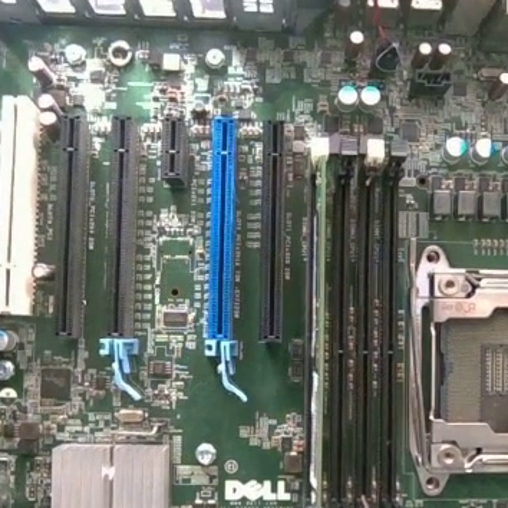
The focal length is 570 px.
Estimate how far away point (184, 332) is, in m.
0.234
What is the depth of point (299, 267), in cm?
23.7
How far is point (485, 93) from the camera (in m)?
0.244
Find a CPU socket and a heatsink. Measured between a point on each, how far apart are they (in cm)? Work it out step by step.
CPU socket: pixel (502, 395), depth ≈ 23.6 cm
Heatsink: pixel (111, 488), depth ≈ 22.1 cm
Offset in the image plane ≈ 16.3 cm
Depth offset = 23.6 - 22.1 = 1.5 cm
Total distance = √(offset in the image plane² + depth offset²) = √(16.3² + 1.5²) = 16.4 cm
